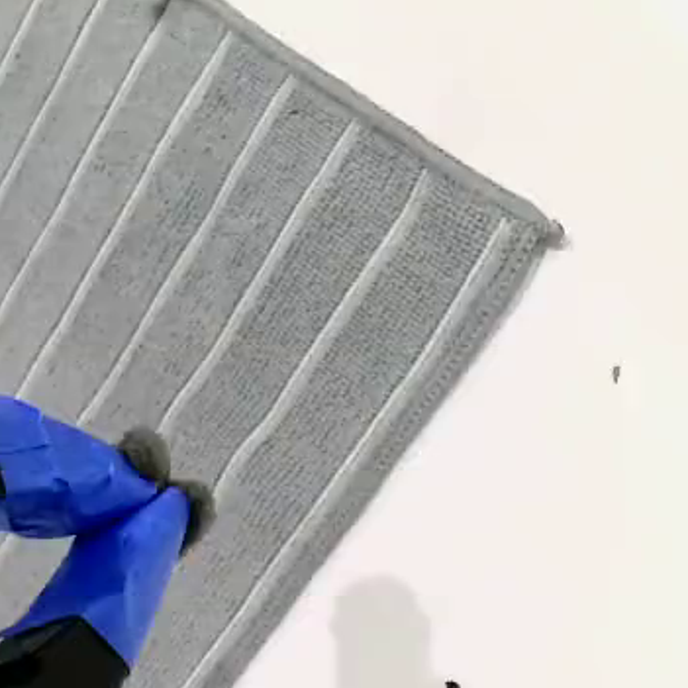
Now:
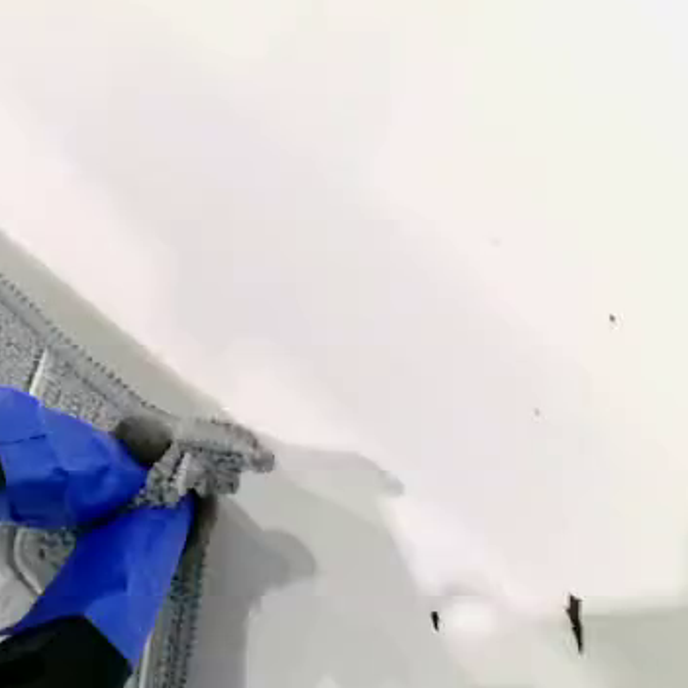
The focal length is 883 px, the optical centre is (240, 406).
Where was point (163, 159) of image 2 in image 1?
[478, 2]
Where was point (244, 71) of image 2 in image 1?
out of view
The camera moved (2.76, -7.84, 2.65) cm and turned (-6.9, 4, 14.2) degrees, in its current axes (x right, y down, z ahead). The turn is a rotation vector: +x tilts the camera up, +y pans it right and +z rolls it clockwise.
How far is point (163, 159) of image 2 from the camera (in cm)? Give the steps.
Match in image 1: (478, 2)
Lens distortion: small
With the camera's turn undone = (478, 2) rotated by (6.9, -4, -14.2) degrees = (302, -170)
Shift in y = -170 − 159 = -329 px
Pixels from centre = -170 − 406 = -576 px
Depth = (focal length × move down − pixels from centre × move ahead) ÷ shift = (883 × (-7.84) − (-576) × 2.65) ÷ (-329) = (-6922.72 − (-1526.4)) ÷ (-329) = -5396.32 ÷ (-329) = 16.4 cm
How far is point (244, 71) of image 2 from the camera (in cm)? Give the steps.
Match in image 1: out of view, so can't triangulate
Estimated depth ≈ 15.5 cm
